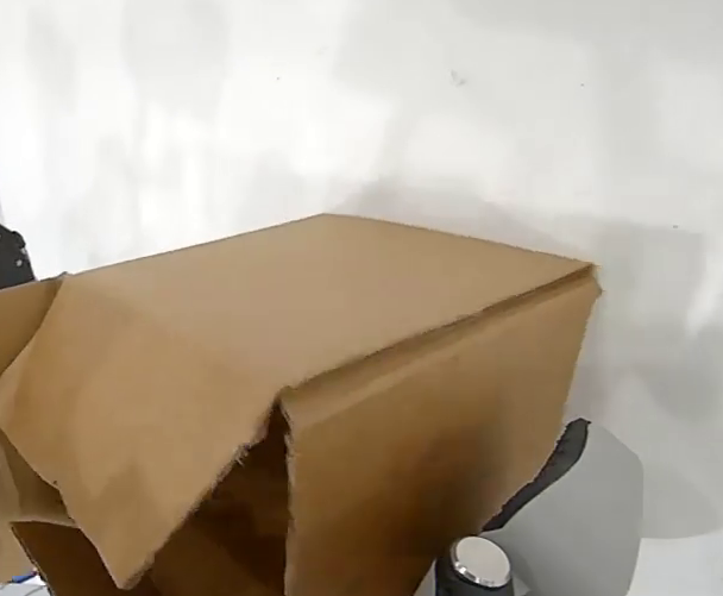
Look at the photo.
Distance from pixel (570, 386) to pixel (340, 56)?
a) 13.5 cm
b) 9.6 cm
b
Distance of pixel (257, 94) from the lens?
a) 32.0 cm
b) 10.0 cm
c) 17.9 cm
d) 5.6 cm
c
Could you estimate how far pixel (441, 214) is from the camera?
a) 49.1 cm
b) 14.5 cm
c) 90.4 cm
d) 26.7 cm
b
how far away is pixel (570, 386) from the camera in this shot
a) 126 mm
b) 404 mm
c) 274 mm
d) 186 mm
a
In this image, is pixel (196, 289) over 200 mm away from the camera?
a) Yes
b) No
b
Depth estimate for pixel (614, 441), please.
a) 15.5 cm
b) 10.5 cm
b
